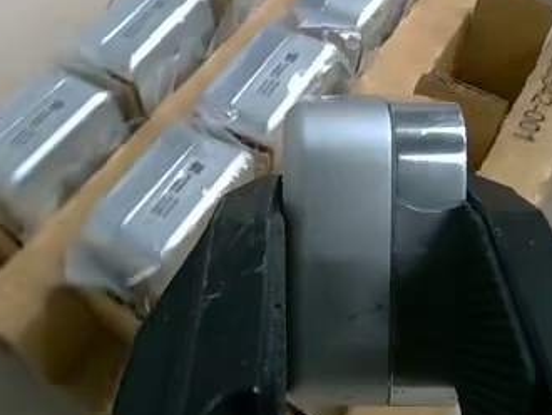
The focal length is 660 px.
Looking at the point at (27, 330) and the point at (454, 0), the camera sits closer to the point at (27, 330).
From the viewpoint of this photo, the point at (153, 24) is 19.1 centimeters away.
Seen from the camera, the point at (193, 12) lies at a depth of 19.8 centimeters.
